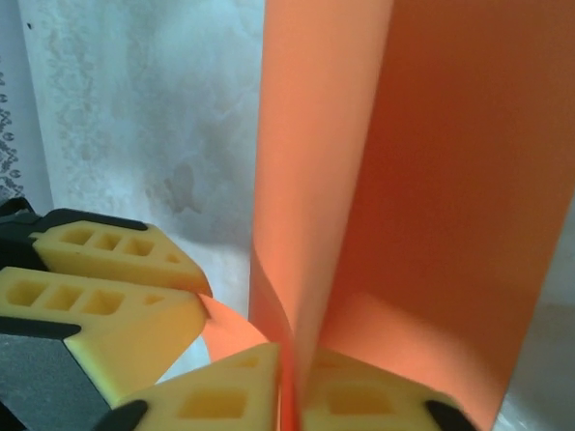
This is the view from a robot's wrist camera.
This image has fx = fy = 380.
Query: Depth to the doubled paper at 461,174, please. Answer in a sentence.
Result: The doubled paper at 461,174 sits 8.1 cm from the camera.
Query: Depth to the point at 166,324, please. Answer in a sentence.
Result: The point at 166,324 sits 10.9 cm from the camera.
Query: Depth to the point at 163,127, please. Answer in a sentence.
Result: The point at 163,127 sits 20.9 cm from the camera.
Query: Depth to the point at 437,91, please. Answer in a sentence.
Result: The point at 437,91 sits 8.2 cm from the camera.
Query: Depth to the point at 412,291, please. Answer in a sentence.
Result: The point at 412,291 sits 9.5 cm from the camera.
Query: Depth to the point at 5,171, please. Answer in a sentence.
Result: The point at 5,171 sits 58.5 cm from the camera.
